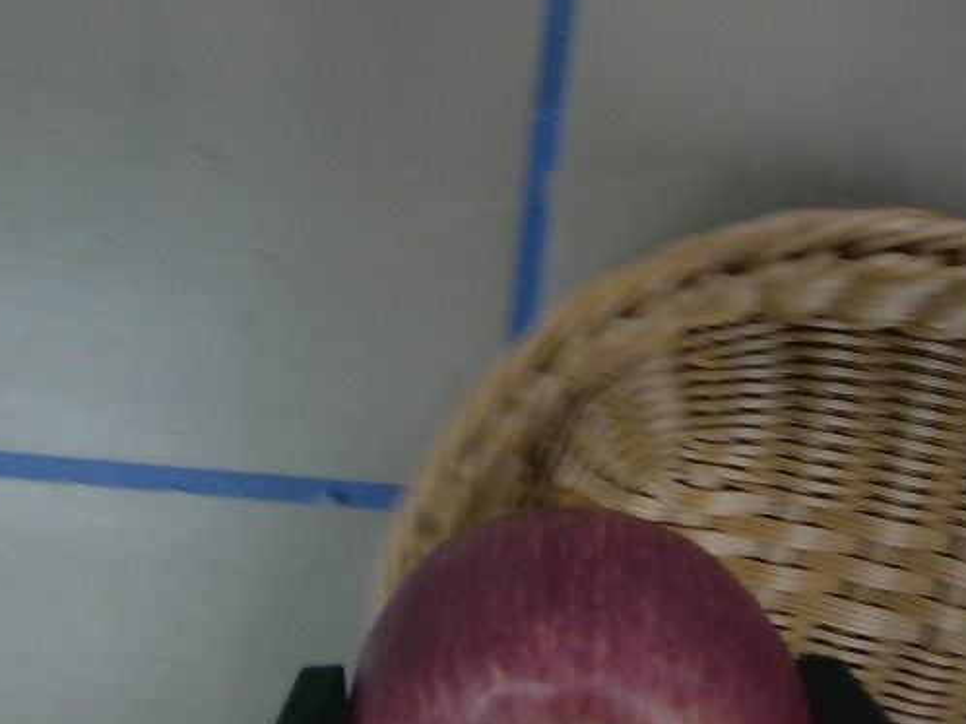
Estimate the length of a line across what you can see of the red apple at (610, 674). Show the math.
Real size ≈ 6.6 cm
Edges: (357, 674), (796, 674)
Size in pixels = 796 − 357 = 439 px
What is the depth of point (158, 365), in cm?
30.1
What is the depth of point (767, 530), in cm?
29.5
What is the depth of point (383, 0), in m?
0.28
